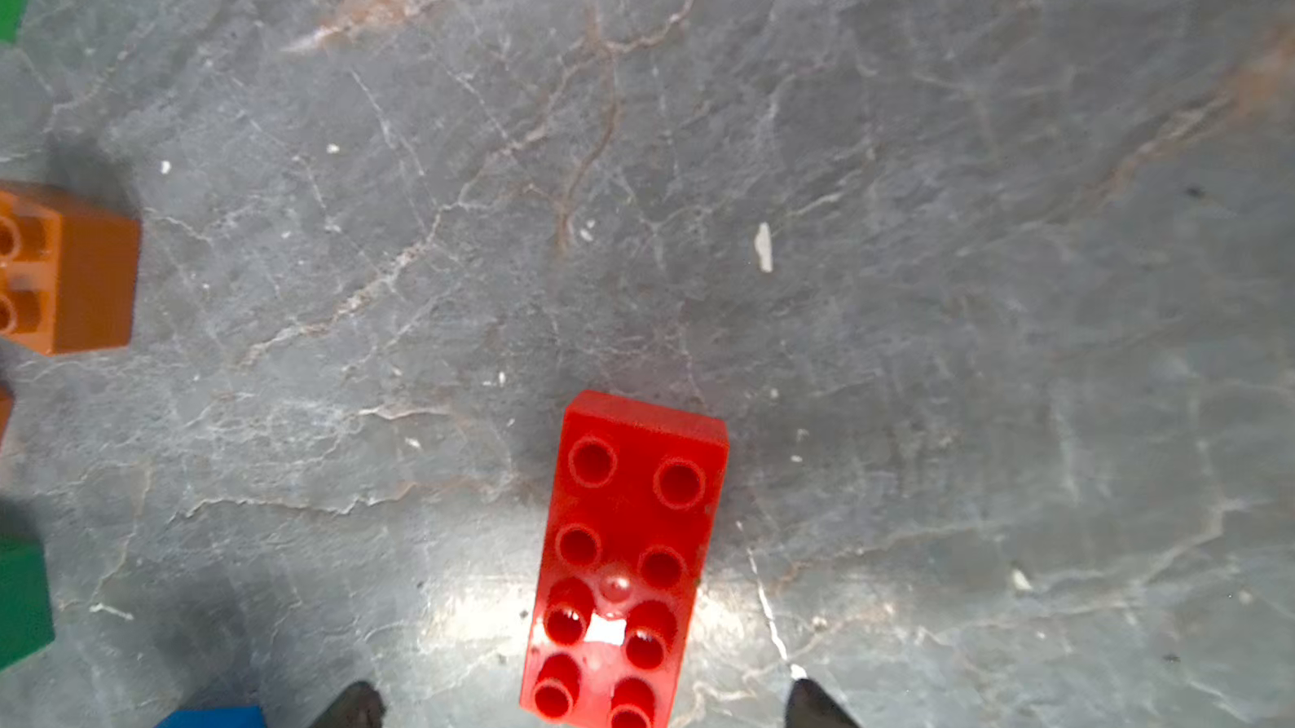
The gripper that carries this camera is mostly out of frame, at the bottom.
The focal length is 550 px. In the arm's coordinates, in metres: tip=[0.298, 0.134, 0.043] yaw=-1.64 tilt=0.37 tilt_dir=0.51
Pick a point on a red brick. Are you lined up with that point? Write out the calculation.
Red brick: at (622, 567)
Going straight down, the gripper lands at: (599, 663)
Error right in the picture ≈ 0.005 m
Error up in the picture ≈ 0.019 m
Picture right, in the arm's axes = (cos(yaw), sin(yaw)) = (cos(-1.64), sin(-1.64)) = (-0.069, -0.998)
Picture up, in the arm's axes = (-sin(yaw), cos(yaw)) = (0.998, -0.069)
Move = error right · picture right + error up · picture up = 0.005 · (-0.069, -0.998) + 0.019 · (0.998, -0.069) = (0.019, -0.006) m
Target = tip + move = (0.298, 0.134) + (0.019, -0.006) = (0.317, 0.128) m
Length of the move = √(0.019² + (-0.006)²) = 0.01992 m
Lined up (within 0.02 m)? 0.01992 < 0.02, so yes
